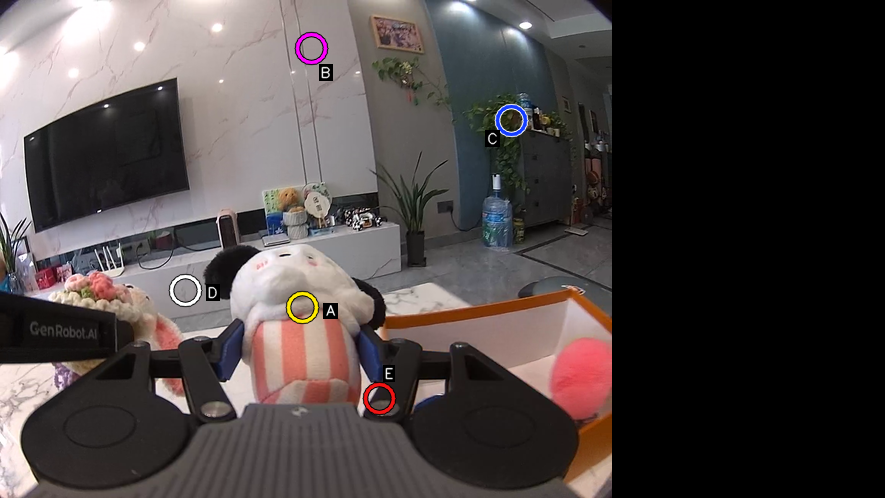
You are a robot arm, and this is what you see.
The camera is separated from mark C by five feet.
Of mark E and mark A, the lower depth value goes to mark E.
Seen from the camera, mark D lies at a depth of five feet.
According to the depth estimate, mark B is five feet from the camera.
